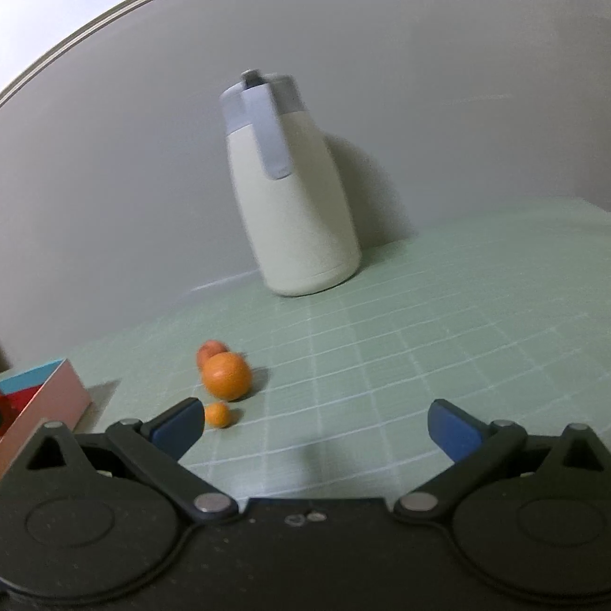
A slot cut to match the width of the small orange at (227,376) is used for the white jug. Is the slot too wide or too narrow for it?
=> too narrow
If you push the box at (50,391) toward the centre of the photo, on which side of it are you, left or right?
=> left
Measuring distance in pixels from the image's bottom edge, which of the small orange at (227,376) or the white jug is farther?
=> the white jug
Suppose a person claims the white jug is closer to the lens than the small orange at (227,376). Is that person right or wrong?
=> wrong
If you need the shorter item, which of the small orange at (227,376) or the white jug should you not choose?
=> the white jug
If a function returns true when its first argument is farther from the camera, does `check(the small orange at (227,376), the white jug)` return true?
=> no
